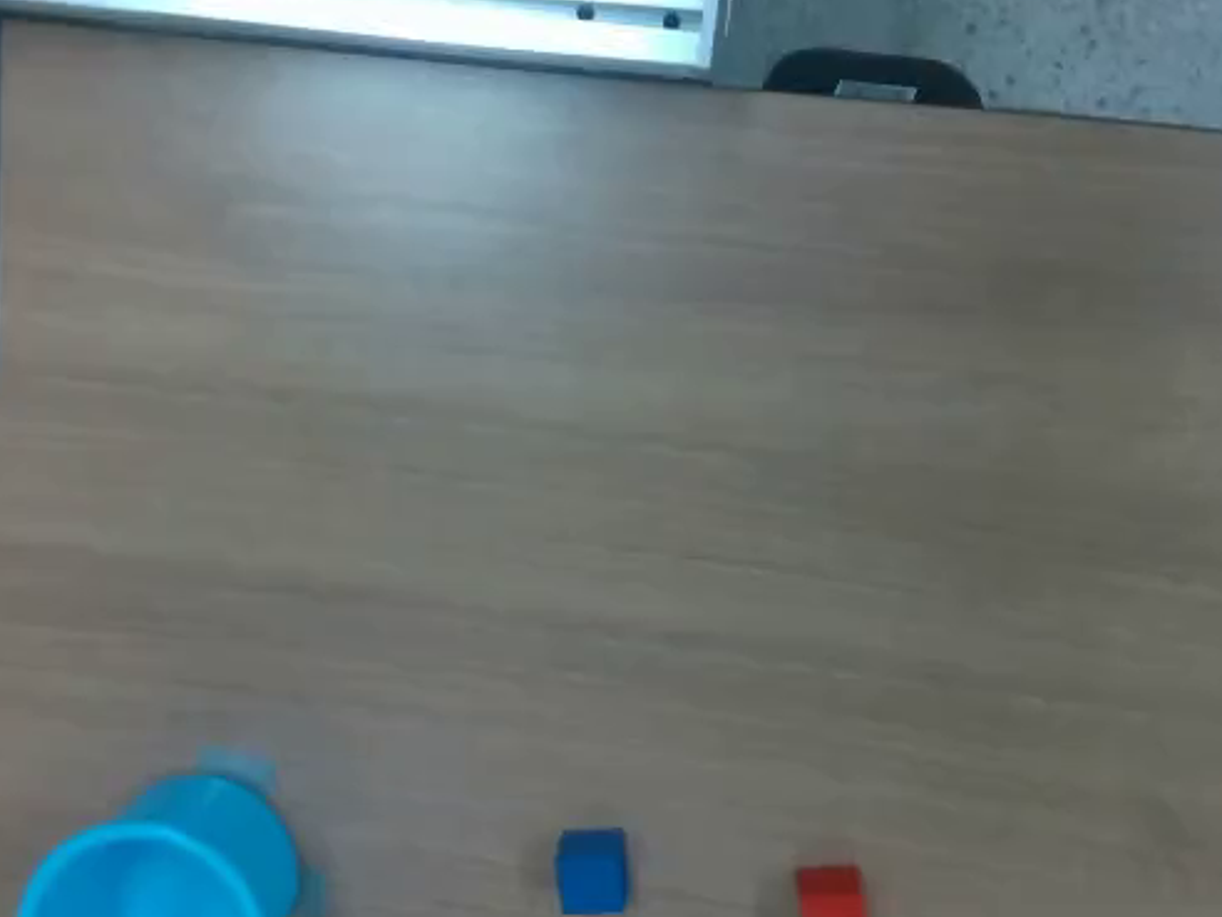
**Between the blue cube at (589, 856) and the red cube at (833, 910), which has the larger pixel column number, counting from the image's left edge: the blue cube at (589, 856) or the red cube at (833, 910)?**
The red cube

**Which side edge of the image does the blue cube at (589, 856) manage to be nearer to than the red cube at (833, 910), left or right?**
Left

